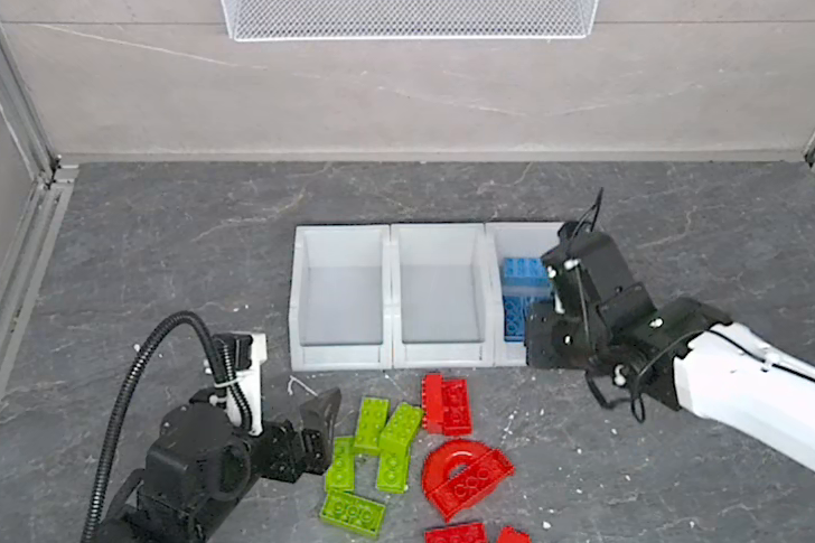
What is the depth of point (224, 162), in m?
1.237
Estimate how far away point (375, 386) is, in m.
0.990
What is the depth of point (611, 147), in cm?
126.6
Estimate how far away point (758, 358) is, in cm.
57.0
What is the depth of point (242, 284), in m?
1.090
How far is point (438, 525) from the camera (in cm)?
88.1
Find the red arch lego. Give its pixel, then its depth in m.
(459, 475), 0.894 m
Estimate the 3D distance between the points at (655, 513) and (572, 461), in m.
0.102
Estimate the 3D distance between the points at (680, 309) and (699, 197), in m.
0.597
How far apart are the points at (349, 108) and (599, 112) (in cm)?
37.1
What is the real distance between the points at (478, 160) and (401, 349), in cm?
37.9
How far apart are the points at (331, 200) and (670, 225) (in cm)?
48.4
